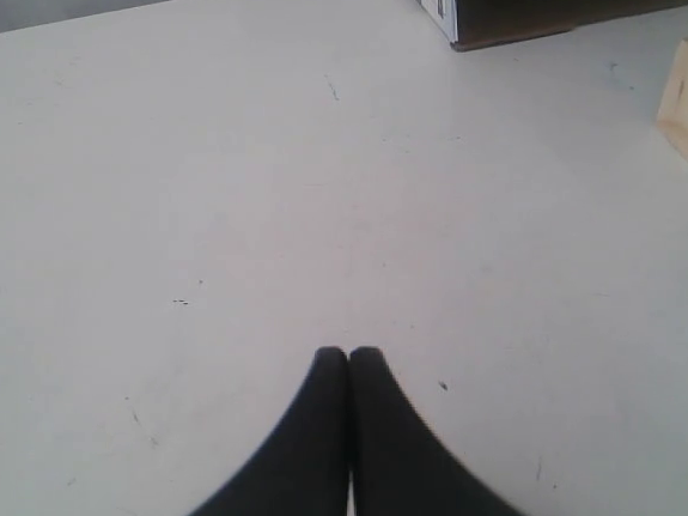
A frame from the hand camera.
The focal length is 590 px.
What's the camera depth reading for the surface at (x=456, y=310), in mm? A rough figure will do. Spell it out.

two hundred ninety-seven millimetres

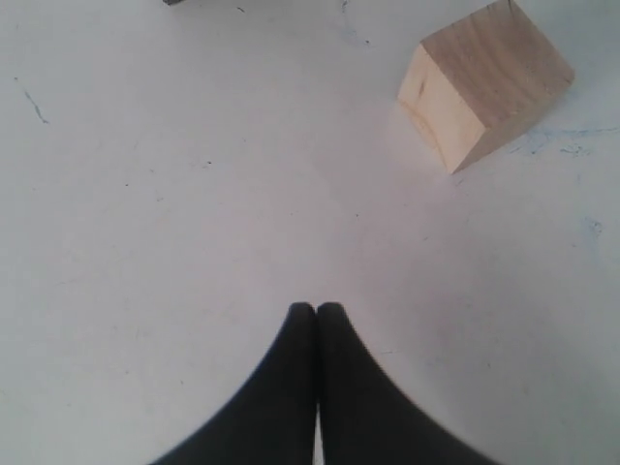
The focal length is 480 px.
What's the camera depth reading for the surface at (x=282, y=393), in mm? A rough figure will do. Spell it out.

seventy-seven millimetres

